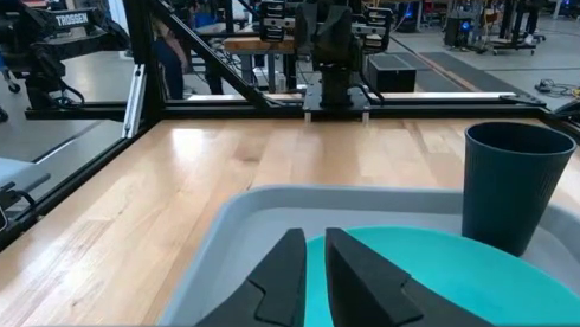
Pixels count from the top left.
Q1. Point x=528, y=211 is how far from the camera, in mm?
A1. The camera is separated from point x=528, y=211 by 318 mm.

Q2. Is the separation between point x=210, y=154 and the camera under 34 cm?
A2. no

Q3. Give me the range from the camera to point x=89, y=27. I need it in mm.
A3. Point x=89, y=27 has a depth from the camera of 869 mm.

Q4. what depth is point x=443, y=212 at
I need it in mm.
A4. In camera coordinates, point x=443, y=212 has a depth of 416 mm.

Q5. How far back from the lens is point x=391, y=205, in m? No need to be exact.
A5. Measured from the camera, point x=391, y=205 is 0.42 m away.

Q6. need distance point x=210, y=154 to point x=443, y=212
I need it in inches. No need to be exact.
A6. Point x=210, y=154 and point x=443, y=212 are 14 in apart.

